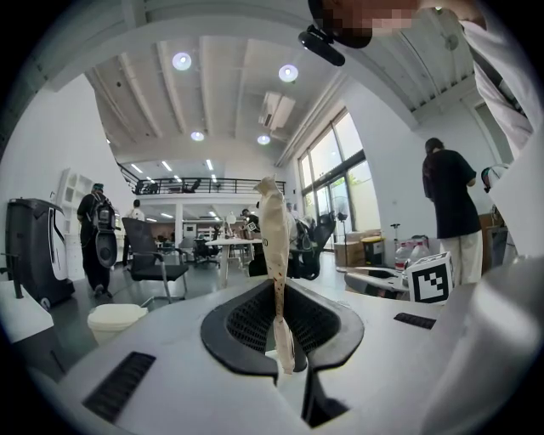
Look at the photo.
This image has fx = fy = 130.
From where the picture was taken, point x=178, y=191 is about four hundred eighty-nine centimetres away.
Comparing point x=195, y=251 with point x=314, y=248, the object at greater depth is point x=195, y=251.
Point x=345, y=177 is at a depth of three hundred twenty-three centimetres.
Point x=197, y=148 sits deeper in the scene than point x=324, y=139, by ninety centimetres.
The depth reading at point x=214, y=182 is five hundred thirty-eight centimetres.
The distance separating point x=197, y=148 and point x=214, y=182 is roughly one hundred seventy-six centimetres.
